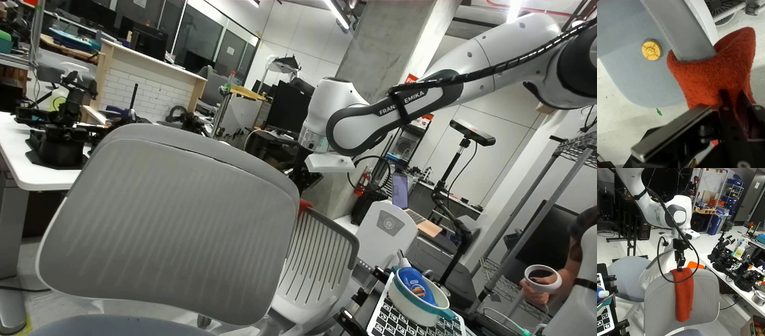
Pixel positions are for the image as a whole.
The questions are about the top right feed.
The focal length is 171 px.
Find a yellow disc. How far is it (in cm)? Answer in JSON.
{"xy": [651, 50], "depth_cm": 63.6}
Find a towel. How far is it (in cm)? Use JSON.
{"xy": [710, 76], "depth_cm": 14.7}
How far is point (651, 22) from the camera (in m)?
0.608
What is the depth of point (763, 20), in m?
0.948
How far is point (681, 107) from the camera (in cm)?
135.8
